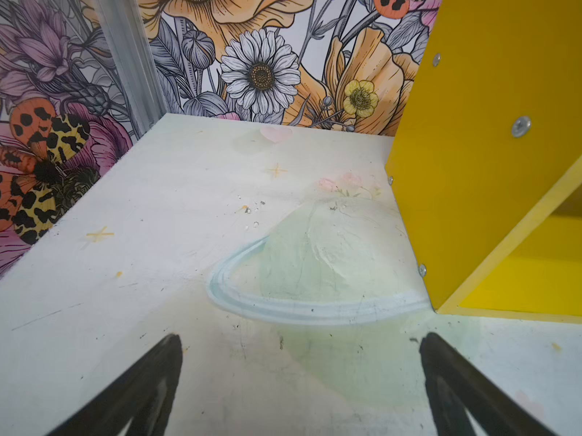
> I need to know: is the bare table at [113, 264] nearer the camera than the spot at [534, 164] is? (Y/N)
N
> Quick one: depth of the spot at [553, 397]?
165 mm
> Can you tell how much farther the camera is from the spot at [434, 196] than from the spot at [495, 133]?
65 mm
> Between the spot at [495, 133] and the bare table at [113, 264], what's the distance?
301 mm
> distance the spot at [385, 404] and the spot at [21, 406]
220 mm
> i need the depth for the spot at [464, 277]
168 mm
